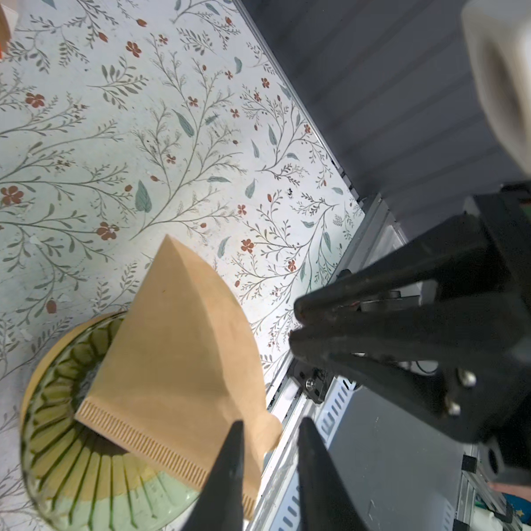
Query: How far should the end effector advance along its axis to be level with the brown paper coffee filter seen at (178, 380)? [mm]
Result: 32
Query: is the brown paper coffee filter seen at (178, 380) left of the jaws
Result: Yes
